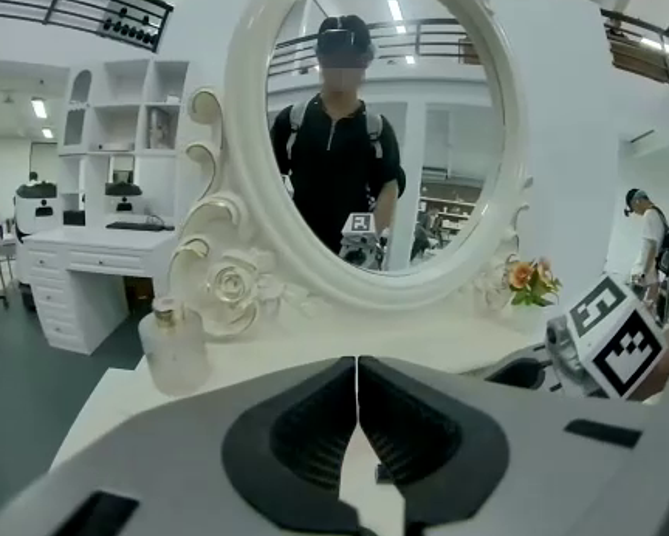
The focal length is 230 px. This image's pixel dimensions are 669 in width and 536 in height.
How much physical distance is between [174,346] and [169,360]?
16 millimetres

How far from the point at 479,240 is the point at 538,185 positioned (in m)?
0.224

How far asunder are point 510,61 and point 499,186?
0.884 ft

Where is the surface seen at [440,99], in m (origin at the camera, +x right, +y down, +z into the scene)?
(1.282, -2.059, 2.270)

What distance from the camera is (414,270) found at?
40.7 cm

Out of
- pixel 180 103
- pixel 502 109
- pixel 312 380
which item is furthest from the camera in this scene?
pixel 180 103

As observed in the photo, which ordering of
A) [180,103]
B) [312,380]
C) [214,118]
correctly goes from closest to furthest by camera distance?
[312,380] < [214,118] < [180,103]

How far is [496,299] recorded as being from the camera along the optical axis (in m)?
0.437

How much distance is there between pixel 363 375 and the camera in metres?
0.102

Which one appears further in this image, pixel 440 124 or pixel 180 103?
pixel 440 124

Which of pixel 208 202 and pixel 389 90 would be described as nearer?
pixel 208 202

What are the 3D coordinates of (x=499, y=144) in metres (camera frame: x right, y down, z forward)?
(0.343, -0.254, 0.380)

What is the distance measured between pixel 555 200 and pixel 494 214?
0.758 feet

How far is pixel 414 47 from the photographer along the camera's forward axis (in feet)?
7.411

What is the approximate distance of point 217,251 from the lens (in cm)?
27.9

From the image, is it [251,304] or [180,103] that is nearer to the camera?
[251,304]

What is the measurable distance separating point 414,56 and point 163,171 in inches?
128.67

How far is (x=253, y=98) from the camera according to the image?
8.76 inches

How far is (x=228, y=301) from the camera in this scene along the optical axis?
0.919ft

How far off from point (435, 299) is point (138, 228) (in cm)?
181.8

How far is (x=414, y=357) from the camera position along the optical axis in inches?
12.94

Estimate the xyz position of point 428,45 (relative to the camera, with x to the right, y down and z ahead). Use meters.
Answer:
(1.217, -2.986, 2.193)

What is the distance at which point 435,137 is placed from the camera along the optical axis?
2.505 meters
